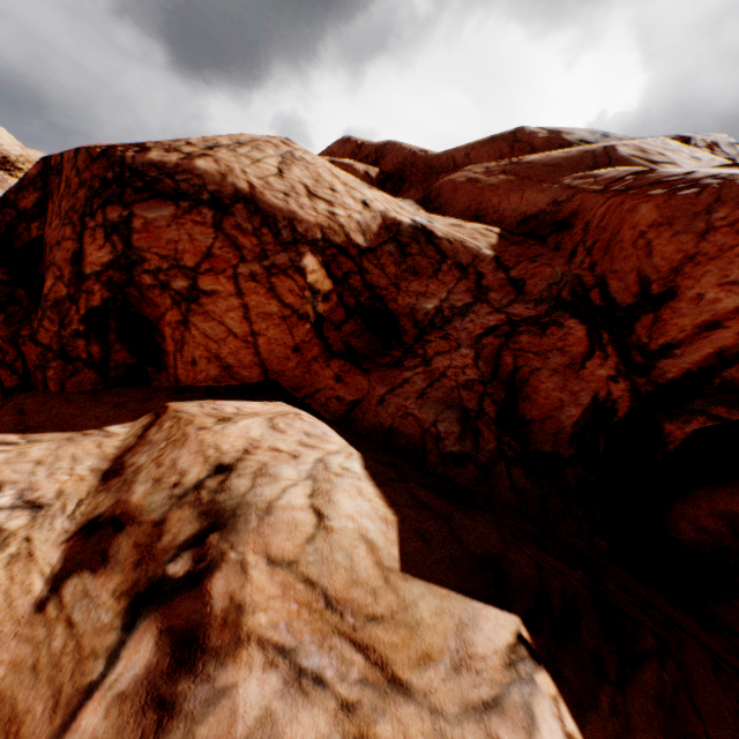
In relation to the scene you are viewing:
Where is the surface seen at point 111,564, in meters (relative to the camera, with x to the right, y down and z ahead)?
(-2.85, 2.15, 4.08)

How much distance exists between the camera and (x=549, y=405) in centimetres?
824

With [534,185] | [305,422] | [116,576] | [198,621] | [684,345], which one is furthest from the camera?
[534,185]

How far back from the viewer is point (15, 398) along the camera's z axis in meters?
8.07

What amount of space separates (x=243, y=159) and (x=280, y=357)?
4.94 meters

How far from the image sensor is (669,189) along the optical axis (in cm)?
795

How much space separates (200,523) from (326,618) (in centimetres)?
181

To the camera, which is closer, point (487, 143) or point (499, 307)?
point (499, 307)

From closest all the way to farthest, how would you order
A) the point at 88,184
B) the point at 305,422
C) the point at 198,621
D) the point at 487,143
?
the point at 198,621 < the point at 305,422 < the point at 88,184 < the point at 487,143

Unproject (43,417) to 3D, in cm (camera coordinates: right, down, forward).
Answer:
(-610, 90, 691)

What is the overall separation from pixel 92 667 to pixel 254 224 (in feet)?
25.1

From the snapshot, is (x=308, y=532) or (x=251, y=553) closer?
(x=251, y=553)

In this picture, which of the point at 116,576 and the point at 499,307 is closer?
the point at 116,576

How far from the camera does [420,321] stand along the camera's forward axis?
9.10 meters

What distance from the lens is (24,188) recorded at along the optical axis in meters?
10.1

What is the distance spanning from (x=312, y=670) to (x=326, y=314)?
6.60 metres

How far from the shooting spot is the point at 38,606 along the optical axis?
3820mm

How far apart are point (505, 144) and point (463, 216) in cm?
721

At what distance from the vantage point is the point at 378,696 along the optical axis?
3254 millimetres

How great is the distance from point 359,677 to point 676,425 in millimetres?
7581

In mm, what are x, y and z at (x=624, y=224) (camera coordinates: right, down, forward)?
(5620, -3199, 8156)

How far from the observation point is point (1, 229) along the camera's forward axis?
9938mm

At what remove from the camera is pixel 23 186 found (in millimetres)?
10156
